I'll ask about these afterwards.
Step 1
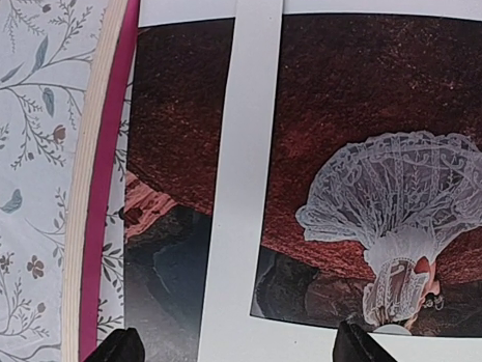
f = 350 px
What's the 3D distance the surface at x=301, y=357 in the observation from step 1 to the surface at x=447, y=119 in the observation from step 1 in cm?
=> 14 cm
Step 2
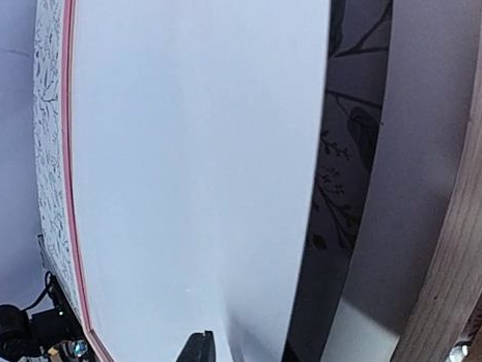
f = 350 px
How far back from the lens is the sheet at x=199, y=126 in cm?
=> 15 cm
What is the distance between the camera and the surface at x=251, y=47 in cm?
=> 12 cm
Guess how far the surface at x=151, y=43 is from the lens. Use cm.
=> 18 cm
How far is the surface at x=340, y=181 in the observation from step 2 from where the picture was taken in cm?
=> 11 cm
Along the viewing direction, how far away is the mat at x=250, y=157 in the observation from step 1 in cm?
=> 17 cm
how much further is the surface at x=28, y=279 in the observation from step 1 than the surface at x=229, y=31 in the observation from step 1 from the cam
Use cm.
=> 3 cm
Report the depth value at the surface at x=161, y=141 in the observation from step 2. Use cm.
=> 18 cm
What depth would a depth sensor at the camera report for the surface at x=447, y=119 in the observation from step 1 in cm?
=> 15 cm
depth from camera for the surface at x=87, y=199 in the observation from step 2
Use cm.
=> 30 cm
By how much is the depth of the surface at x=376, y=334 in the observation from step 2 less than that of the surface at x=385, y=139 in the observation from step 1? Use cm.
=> 5 cm
